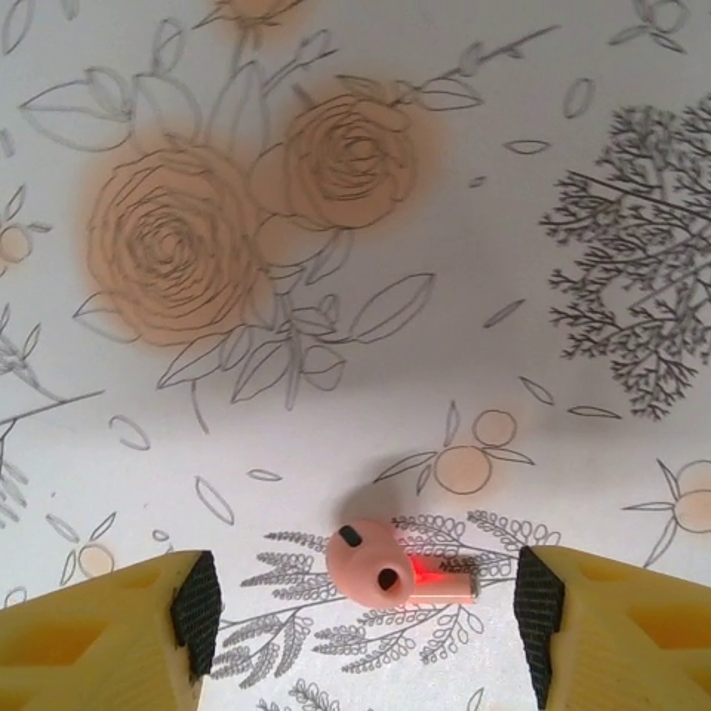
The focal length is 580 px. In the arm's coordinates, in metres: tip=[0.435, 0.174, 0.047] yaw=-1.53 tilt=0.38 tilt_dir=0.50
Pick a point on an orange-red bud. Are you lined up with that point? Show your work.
Orange-red bud: pixel (394, 566)
Spot straight below the gripper: (383, 531)
Offset right in the image ≈ 0.002 m
Offset up in the image ≈ -0.005 m
Image right, in the arm's axes = (cos(yaw), sin(yaw)) = (cos(-1.53), sin(-1.53)) = (0.041, -0.999)
Image up, in the arm's axes = (-sin(yaw), cos(yaw)) = (0.999, 0.041)
Move = offset right × image right + offset up × image up = 0.002 × (0.041, -0.999) + (-0.005) × (0.999, 0.041) = (-0.005, -0.002) m
Goal = tip + move = (0.435, 0.174) + (-0.005, -0.002) = (0.430, 0.172) m
Distance to move = √((-0.005)² + (-0.002)²) = 0.005 m
Lined up (within 0.02 m)? 0.005 < 0.02, so yes
